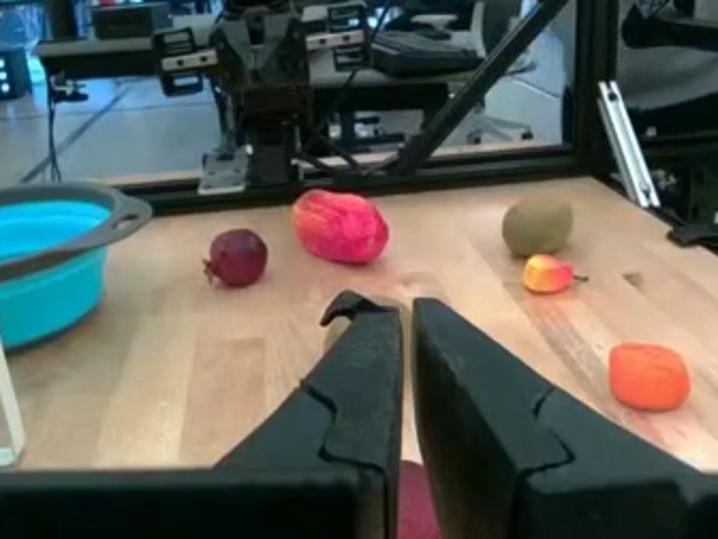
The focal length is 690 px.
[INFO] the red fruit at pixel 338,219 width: 2.2 in.
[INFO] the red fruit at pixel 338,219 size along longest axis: 3.4 in.
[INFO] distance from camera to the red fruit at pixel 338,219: 23.2 in.
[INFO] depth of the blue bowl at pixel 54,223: 23.1 in.
